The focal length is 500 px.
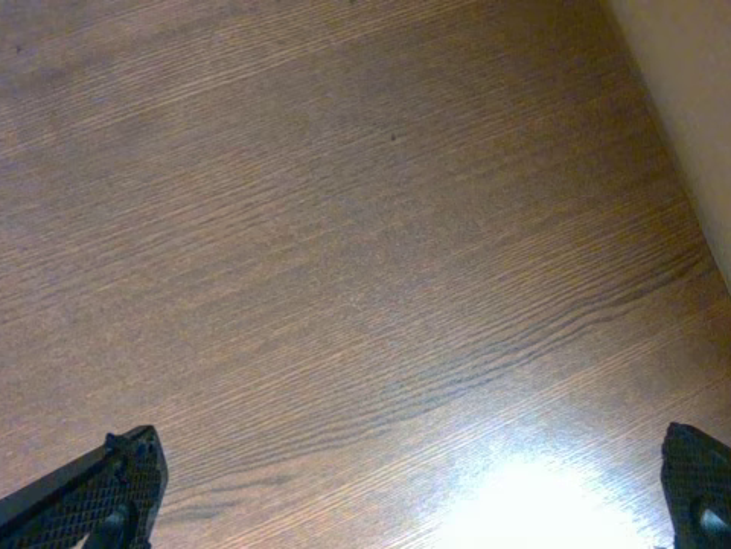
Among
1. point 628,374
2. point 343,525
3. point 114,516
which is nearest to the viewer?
point 114,516

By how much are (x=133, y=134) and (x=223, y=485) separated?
24.9 cm

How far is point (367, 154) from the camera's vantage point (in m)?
0.367

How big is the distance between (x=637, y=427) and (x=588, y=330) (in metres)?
0.084

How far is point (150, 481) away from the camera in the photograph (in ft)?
0.309

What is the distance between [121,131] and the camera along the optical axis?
35.5cm

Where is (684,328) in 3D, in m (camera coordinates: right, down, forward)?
(0.254, 0.043, 0.373)

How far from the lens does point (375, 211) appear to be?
14.30 inches

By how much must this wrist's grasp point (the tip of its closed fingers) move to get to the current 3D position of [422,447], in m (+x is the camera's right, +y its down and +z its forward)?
(0.034, 0.089, 0.255)

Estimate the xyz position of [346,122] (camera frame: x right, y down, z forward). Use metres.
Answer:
(-0.013, -0.112, 0.368)

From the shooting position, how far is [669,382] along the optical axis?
1.207 ft

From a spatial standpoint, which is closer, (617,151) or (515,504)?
(515,504)

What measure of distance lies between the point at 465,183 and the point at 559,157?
81 millimetres

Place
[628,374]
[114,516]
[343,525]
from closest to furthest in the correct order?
1. [114,516]
2. [343,525]
3. [628,374]

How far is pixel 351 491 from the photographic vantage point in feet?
1.128

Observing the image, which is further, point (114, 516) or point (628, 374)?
point (628, 374)

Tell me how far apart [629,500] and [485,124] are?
0.307m

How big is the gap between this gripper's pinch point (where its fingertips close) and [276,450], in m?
0.271

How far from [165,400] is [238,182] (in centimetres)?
15.7

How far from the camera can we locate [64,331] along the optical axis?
0.341m

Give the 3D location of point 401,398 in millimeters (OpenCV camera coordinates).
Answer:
(26, 88, 352)

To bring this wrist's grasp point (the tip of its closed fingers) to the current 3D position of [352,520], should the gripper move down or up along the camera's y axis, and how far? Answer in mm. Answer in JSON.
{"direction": "down", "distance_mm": 135}

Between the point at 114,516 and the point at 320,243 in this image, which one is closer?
the point at 114,516

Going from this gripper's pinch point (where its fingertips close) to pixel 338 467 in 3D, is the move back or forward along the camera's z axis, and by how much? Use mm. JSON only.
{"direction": "forward", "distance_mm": 250}

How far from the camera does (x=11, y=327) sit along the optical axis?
1.111ft

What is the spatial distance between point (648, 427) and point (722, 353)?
0.291 feet

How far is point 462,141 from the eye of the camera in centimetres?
37.3
